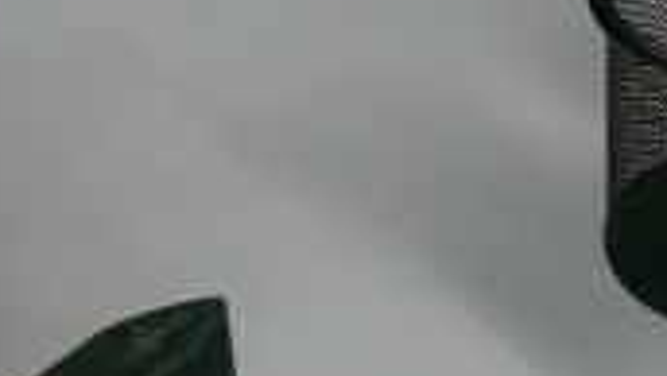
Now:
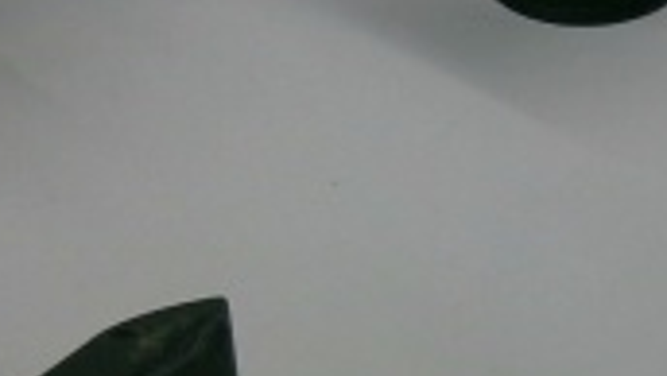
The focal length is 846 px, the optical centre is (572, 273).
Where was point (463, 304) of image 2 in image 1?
out of view
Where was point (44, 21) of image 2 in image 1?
[129, 250]
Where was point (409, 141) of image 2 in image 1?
out of view
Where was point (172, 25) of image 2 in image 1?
[260, 272]
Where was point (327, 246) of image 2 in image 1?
out of view
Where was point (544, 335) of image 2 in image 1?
out of view
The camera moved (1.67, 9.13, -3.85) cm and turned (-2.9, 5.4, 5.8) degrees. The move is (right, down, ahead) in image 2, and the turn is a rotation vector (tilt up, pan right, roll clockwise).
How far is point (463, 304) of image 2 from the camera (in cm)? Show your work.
Same point in image 1: out of view, so can't triangulate
Estimated depth ≈ 22.8 cm
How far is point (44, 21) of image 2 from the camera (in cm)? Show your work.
Same point in image 1: (129, 250)
Lens distortion: small
Without the rotation = (129, 250) rotated by (2.9, -5.4, -5.8) degrees = (19, 256)
Shift in y = 256 - 21 = 235 px
Pixels from centre = 256 - 273 = -17 px
Depth = (focal length · move down - pixels from centre · move ahead) / shift = (846 · 9.13 - (-17) · (-3.85)) / 235 = (7723.98 - 65.45) / 235 = 7658.53 / 235 = 32.6 cm
